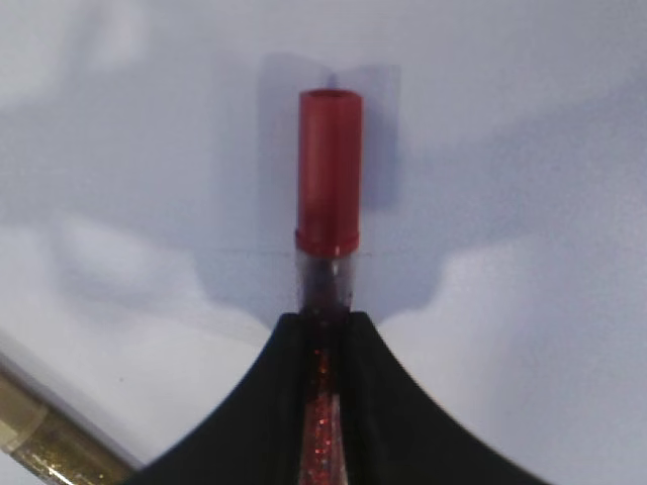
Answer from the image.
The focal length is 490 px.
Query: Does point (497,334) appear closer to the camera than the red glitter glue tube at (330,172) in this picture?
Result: no
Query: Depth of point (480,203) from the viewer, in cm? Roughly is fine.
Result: 11
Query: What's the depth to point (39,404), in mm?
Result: 138
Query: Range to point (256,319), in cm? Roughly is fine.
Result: 13
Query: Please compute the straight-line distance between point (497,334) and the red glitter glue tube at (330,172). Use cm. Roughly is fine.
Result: 7
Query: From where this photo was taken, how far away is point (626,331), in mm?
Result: 126
